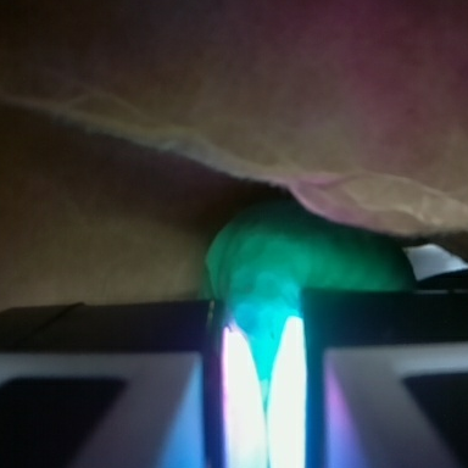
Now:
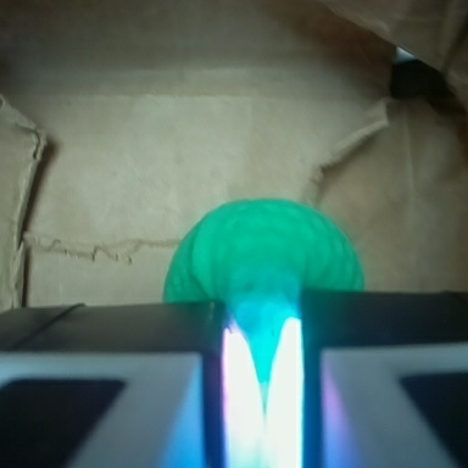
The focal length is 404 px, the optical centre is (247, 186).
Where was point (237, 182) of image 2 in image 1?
out of view
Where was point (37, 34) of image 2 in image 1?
out of view
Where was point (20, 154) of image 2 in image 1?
out of view
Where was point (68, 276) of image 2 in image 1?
out of view
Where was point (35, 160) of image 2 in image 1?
out of view
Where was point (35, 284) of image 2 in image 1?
out of view
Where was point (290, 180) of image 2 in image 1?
out of view
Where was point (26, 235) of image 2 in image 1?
out of view
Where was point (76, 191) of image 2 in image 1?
out of view
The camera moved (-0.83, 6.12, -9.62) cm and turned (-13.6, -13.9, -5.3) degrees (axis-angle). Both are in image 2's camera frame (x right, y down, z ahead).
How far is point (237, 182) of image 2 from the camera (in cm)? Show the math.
Same point in image 1: out of view, so can't triangulate
Estimated depth ≈ 16.2 cm
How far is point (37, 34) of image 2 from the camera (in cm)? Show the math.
Same point in image 1: out of view, so can't triangulate
Estimated depth ≈ 15.2 cm
